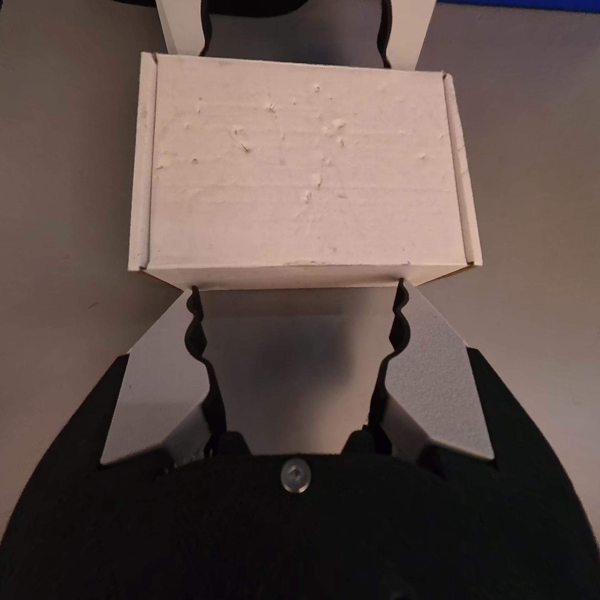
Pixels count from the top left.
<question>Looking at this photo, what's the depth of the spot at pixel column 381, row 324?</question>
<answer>16.7 cm</answer>
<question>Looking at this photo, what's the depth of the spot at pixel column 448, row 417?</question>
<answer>6.5 cm</answer>
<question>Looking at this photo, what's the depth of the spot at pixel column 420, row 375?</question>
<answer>7.6 cm</answer>
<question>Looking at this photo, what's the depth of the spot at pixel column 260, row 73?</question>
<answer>12.1 cm</answer>
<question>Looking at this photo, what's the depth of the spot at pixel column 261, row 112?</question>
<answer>11.8 cm</answer>
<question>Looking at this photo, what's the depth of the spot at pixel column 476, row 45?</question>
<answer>20.5 cm</answer>
